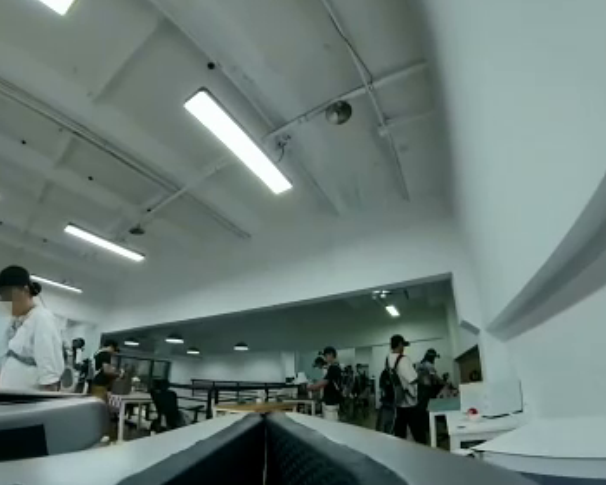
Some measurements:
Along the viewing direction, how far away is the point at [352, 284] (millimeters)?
around 2956 mm
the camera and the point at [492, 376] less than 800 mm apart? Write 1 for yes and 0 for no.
0
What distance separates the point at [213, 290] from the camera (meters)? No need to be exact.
around 3.96 m
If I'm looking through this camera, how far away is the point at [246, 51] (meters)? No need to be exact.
around 1.73 m
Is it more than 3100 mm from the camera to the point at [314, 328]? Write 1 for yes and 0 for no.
1
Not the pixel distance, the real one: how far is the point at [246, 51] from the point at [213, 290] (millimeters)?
around 3280 mm
